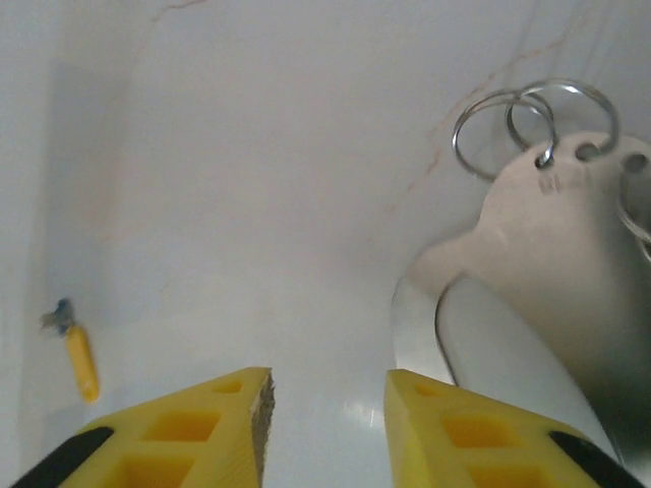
<question>Distance of the spot at [423, 260] from the lens? Give it in cm.</question>
<answer>11.9 cm</answer>
<question>how far is it the spot at [50, 333] to the spot at [423, 260]
Give it in cm.</question>
<answer>28.2 cm</answer>
<question>Check which of the spot at [237, 163] and the spot at [418, 171] is farther from the camera.</question>
<answer>the spot at [237, 163]</answer>
<question>Is the spot at [559, 382] nearer to the camera than the spot at [198, 395], or the other way round?</question>
<answer>the spot at [198, 395]</answer>
<question>Compare the depth of the spot at [433, 34] and the spot at [50, 333]; which is closer to the camera?</question>
<answer>the spot at [433, 34]</answer>
